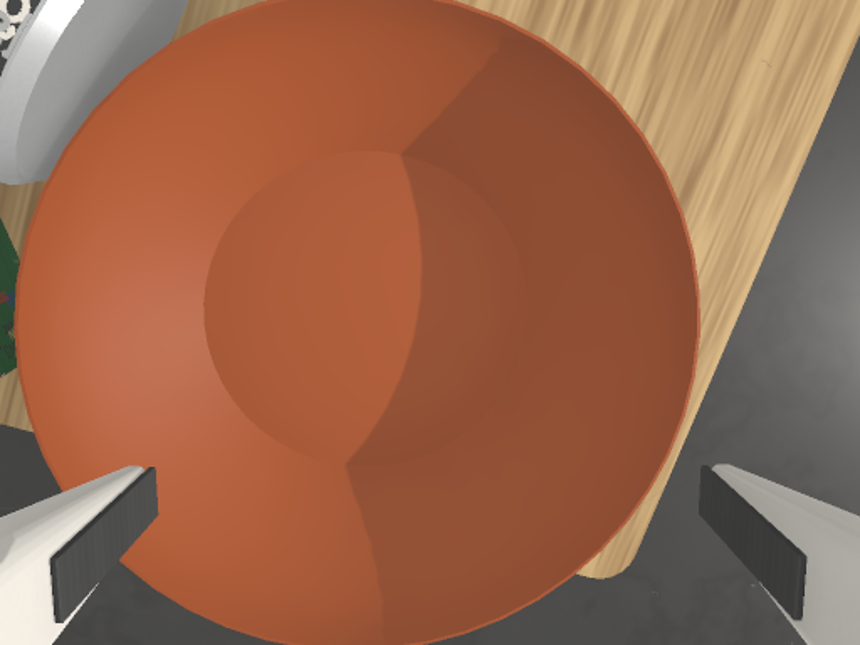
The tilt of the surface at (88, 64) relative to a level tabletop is 90°.
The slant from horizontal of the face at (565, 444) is 46°.
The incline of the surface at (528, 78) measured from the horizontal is 57°.
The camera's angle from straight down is 15°.
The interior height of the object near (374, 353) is 4.8 cm.
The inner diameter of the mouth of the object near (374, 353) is 19.1 cm.
